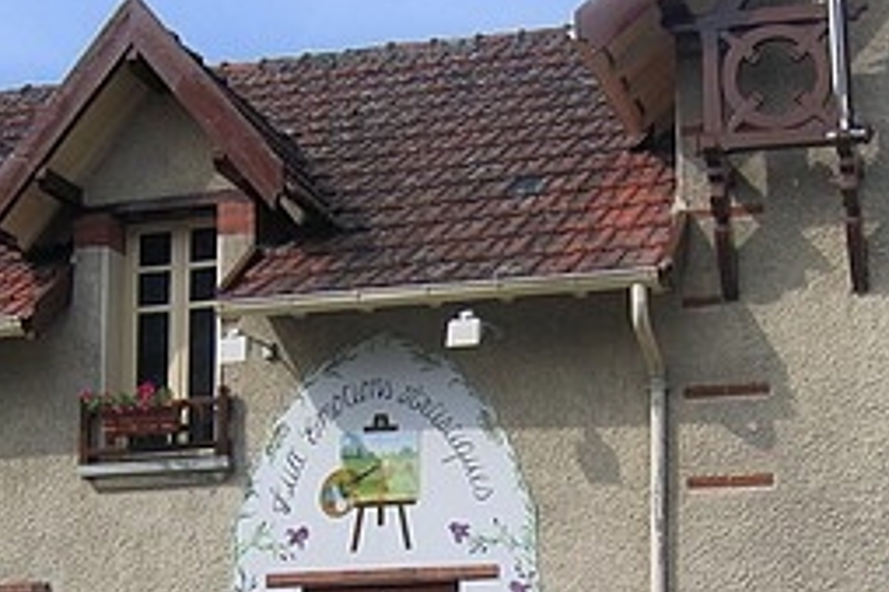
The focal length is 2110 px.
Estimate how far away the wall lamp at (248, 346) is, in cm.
1227.3
